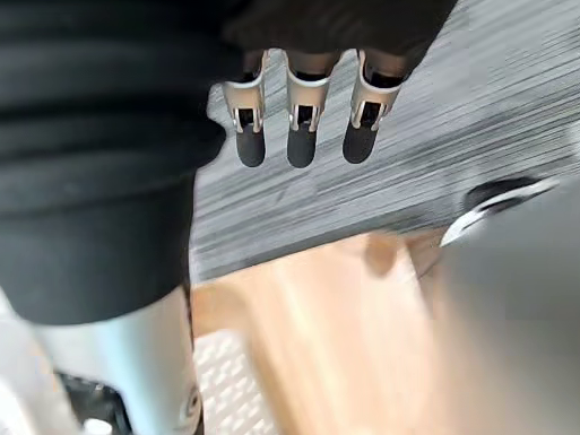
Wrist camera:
The depth of the point at (x=154, y=427) is 66 millimeters.
Checking the point at (x=429, y=96) against the point at (x=65, y=102), the one with less depth is the point at (x=65, y=102).
Of the two, the point at (x=449, y=133) and the point at (x=332, y=171), the farther is the point at (x=332, y=171).
The point at (x=316, y=218) is at a depth of 736 millimeters.
The point at (x=421, y=350) lies at roughly 184 millimeters from the camera.
